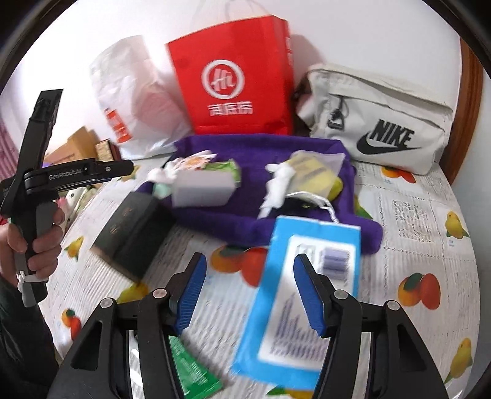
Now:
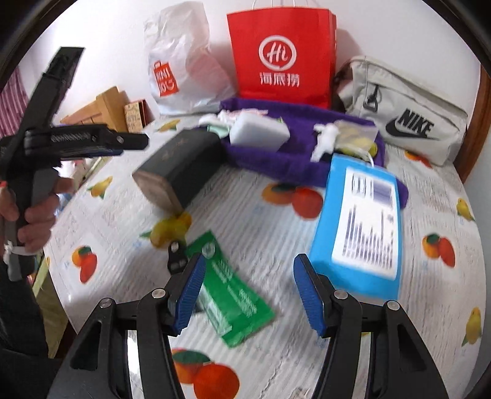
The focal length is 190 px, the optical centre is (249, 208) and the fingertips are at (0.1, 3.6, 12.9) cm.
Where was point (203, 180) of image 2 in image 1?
[156, 245]
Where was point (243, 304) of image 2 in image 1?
[195, 374]
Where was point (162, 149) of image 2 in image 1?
[110, 222]
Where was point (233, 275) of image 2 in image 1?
[185, 349]
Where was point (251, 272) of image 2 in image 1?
[201, 345]
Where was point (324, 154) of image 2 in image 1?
[272, 209]
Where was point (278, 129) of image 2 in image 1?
[219, 186]
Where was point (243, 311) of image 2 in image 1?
[196, 380]
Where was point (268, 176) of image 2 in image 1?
[217, 237]
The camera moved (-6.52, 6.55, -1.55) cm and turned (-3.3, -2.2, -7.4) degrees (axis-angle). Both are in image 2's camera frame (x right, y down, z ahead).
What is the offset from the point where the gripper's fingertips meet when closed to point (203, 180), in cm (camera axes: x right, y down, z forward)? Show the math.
In image 1: (156, 245)
Lens distortion: too large to triangulate
Depth ~ 26.6 cm
Right of the camera ~ -6.7 cm
Down from the camera ~ -4.1 cm
From the fingertips = (right, down, depth) - fingertips = (-6.7, -4.1, 26.6) - (0.1, 3.6, 12.9) = (-6.8, -7.7, 13.7) cm
Would closing now pinch that exact spot? no
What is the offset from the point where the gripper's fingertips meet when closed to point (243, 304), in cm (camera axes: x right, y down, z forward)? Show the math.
In image 1: (195, 374)
Lens distortion: too large to triangulate
Depth ~ 16.0 cm
Right of the camera ~ -0.5 cm
Down from the camera ~ 8.9 cm
From the fingertips = (right, down, depth) - fingertips = (-0.5, 8.9, 16.0) - (0.1, 3.6, 12.9) = (-0.6, 5.3, 3.1) cm
Would closing now pinch that exact spot? no
